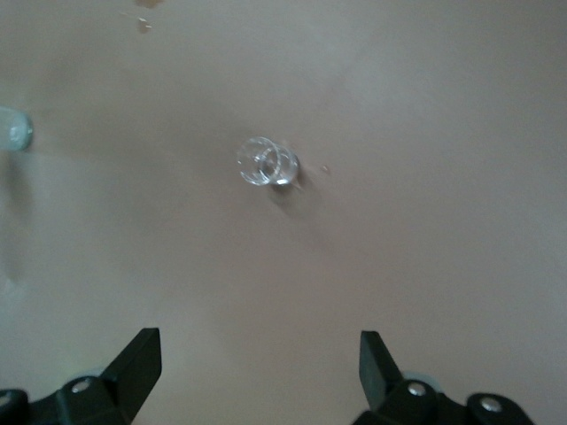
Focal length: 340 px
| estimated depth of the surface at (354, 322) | 37.3 centimetres |
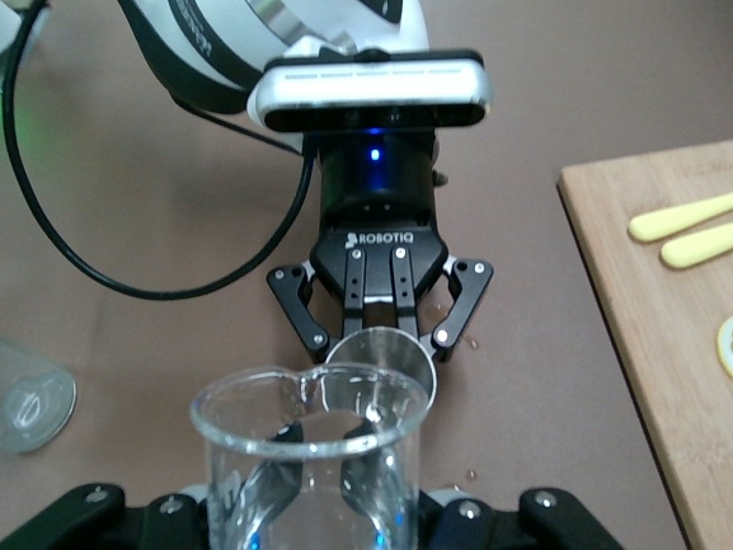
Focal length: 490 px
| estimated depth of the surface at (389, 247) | 25.6 centimetres |
